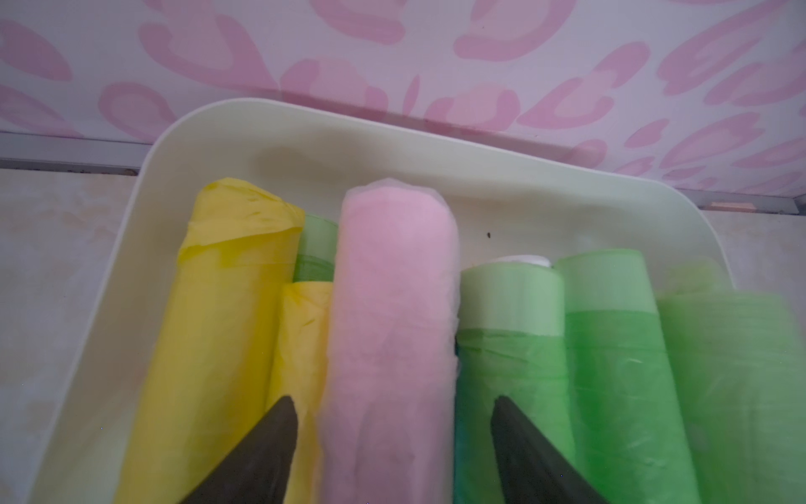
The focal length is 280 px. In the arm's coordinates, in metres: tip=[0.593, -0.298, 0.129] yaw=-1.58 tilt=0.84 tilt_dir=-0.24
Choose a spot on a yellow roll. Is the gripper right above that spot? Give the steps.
Yellow roll: pixel (202, 400)
Going straight down, the gripper lands at: (394, 410)
Gap right in the picture ≈ -0.067 m
Gap up in the picture ≈ 0.002 m
Picture right, in the arm's axes = (cos(yaw), sin(yaw)) = (cos(-1.58), sin(-1.58)) = (-0.009, -1.000)
Picture up, in the arm's axes = (-sin(yaw), cos(yaw)) = (1.000, -0.009)
Move = gap right * picture right + gap up * picture up = -0.067 * (-0.009, -1.000) + 0.002 * (1.000, -0.009) = (0.003, 0.067) m
Target = tip + move = (0.593, -0.298) + (0.003, 0.067) = (0.596, -0.231) m
Distance to move = sqrt(0.003^2 + 0.067^2) = 0.067 m
Lined up (within 0.02 m)? 0.067 >= 0.02, so no
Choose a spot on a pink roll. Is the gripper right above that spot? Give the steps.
Pink roll: pixel (390, 389)
Going straight down, the gripper lands at: (394, 410)
Gap right in the picture ≈ -0.003 m
Gap up in the picture ≈ 0.007 m
Picture right, in the arm's axes = (cos(yaw), sin(yaw)) = (cos(-1.58), sin(-1.58)) = (-0.009, -1.000)
Picture up, in the arm's axes = (-sin(yaw), cos(yaw)) = (1.000, -0.009)
Move = gap right * picture right + gap up * picture up = -0.003 * (-0.009, -1.000) + 0.007 * (1.000, -0.009) = (0.007, 0.003) m
Target = tip + move = (0.593, -0.298) + (0.007, 0.003) = (0.600, -0.295) m
Distance to move = sqrt(0.007^2 + 0.003^2) = 0.008 m
Lined up (within 0.02 m)? 0.008 < 0.02, so yes
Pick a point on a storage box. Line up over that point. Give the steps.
Storage box: pixel (530, 205)
Going straight down, the gripper lands at: (394, 410)
Gap right in the picture ≈ 0.132 m
Gap up in the picture ≈ 0.124 m
Picture right, in the arm's axes = (cos(yaw), sin(yaw)) = (cos(-1.58), sin(-1.58)) = (-0.009, -1.000)
Picture up, in the arm's axes = (-sin(yaw), cos(yaw)) = (1.000, -0.009)
Move = gap right * picture right + gap up * picture up = 0.132 * (-0.009, -1.000) + 0.124 * (1.000, -0.009) = (0.123, -0.133) m
Target = tip + move = (0.593, -0.298) + (0.123, -0.133) = (0.716, -0.431) m
Distance to move = sqrt(0.123^2 + (-0.133)^2) = 0.181 m
Lined up before the move (within 0.02 m)? 0.181 >= 0.02, so no
